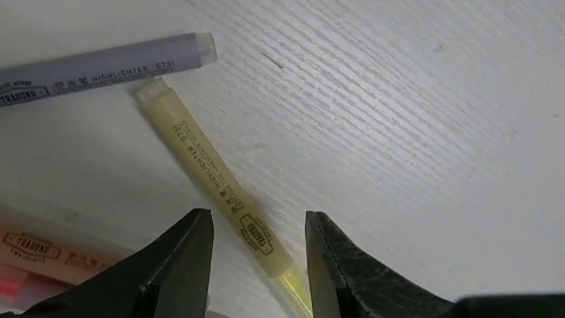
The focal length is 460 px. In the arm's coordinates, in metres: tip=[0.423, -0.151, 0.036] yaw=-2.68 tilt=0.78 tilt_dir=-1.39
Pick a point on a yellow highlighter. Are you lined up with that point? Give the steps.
Yellow highlighter: at (215, 184)
Going straight down, the gripper lands at: (248, 209)
Error right in the image ≈ -0.012 m
Error up in the image ≈ 0.009 m
Image right, in the arm's axes = (cos(yaw), sin(yaw)) = (cos(-2.68), sin(-2.68)) = (-0.895, -0.445)
Image up, in the arm's axes = (-sin(yaw), cos(yaw)) = (0.445, -0.895)
Move = error right · image right + error up · image up = -0.012 · (-0.895, -0.445) + 0.009 · (0.445, -0.895) = (0.015, -0.003) m
Goal = tip + move = (0.423, -0.151) + (0.015, -0.003) = (0.438, -0.154) m
Length of the move = √(0.015² + (-0.003)²) = 0.015 m
Lined up (within 0.02 m)? 0.015 < 0.02, so yes
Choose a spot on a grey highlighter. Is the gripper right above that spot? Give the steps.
Grey highlighter: at (72, 83)
Going straight down, the gripper lands at: (248, 209)
Error right in the image ≈ -0.056 m
Error up in the image ≈ 0.043 m
Image right, in the arm's axes = (cos(yaw), sin(yaw)) = (cos(-2.68), sin(-2.68)) = (-0.895, -0.445)
Image up, in the arm's axes = (-sin(yaw), cos(yaw)) = (0.445, -0.895)
Move = error right · image right + error up · image up = -0.056 · (-0.895, -0.445) + 0.043 · (0.445, -0.895) = (0.069, -0.014) m
Goal = tip + move = (0.423, -0.151) + (0.069, -0.014) = (0.492, -0.165) m
Length of the move = √(0.069² + (-0.014)²) = 0.070 m
Lined up (within 0.02 m)? 0.070 ≥ 0.02, so no
